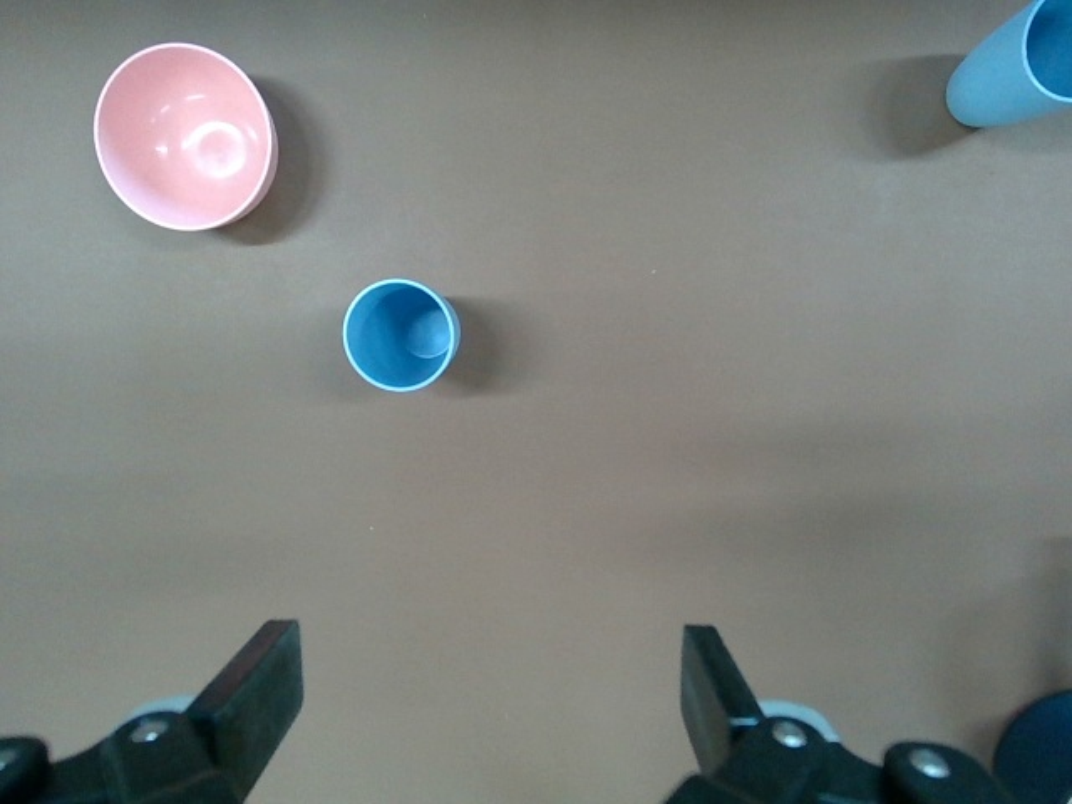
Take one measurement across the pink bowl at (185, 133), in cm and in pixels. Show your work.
Actual size ≈ 13.1 cm
Edge pixels: (105, 176), (259, 99)
Size in the image = √((259 − 105)² + (176 − 99)²) = 172 px
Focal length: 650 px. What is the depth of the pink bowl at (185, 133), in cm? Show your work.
Distance from the camera = focal length × actual size ÷ size in the image = 650 × 13.1 ÷ 172 = 49.5 cm
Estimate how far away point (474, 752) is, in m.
0.621
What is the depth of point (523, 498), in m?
0.580
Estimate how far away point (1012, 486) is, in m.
0.571
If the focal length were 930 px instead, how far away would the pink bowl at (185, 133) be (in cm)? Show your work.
Distance from the camera = focal length × actual size ÷ size in the image = 930 × 13.1 ÷ 172 = 70.8 cm
